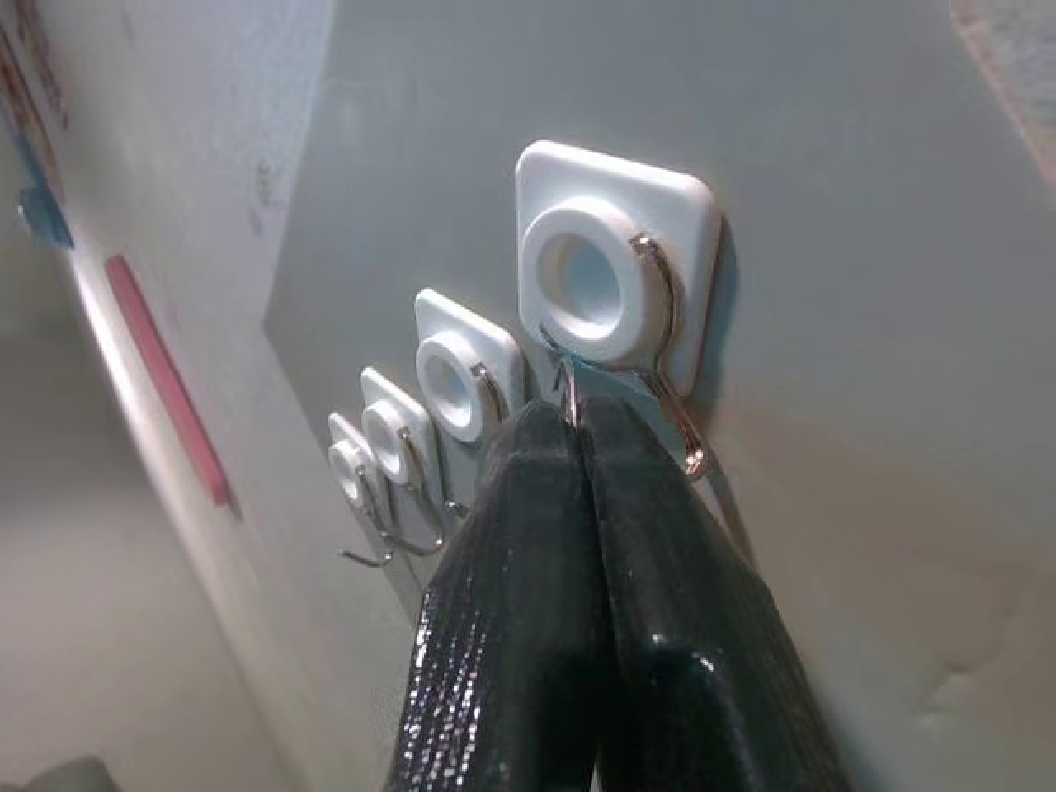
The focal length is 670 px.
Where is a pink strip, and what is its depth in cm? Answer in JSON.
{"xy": [122, 281], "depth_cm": 72.7}
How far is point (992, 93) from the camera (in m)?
0.072
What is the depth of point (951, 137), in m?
0.076
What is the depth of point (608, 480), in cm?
7.3
